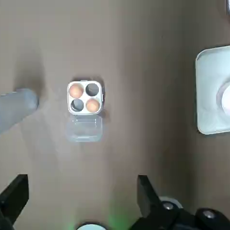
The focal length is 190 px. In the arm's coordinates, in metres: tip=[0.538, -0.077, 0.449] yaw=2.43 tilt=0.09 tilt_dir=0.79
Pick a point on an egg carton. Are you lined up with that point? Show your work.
Egg carton: at (85, 98)
Going straight down, the gripper lands at: (94, 105)
Gap right in the picture ~ -0.028 m
Gap up in the picture ~ 0.020 m
Picture right, in the arm's axes = (cos(yaw), sin(yaw)) = (cos(2.43), sin(2.43)) = (-0.757, 0.653)
Picture up, in the arm's axes = (-sin(yaw), cos(yaw)) = (-0.653, -0.757)
Move = gap right * picture right + gap up * picture up = -0.028 * (-0.757, 0.653) + 0.020 * (-0.653, -0.757) = (0.008, -0.033) m
New position = tip + move = (0.538, -0.077) + (0.008, -0.033) = (0.546, -0.110) m
Length of the move = sqrt(0.008**2 + (-0.033)**2) = 0.034 m
Lined up (within 0.02 m)? 0.034 >= 0.02, so no
